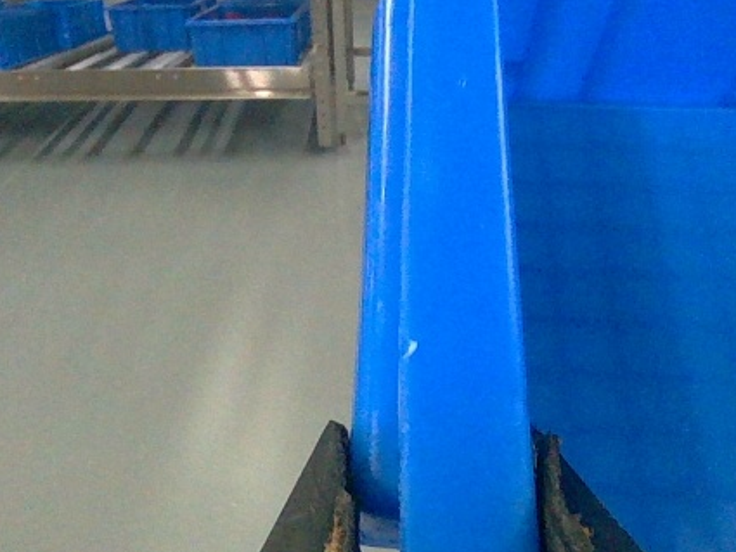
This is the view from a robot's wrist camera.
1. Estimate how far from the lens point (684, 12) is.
9.6 inches
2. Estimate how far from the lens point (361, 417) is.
3.6 inches
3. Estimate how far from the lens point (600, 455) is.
9.2 inches
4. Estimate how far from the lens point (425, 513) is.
3.0 inches
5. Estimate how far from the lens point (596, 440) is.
9.3 inches
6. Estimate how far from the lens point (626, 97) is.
11.0 inches
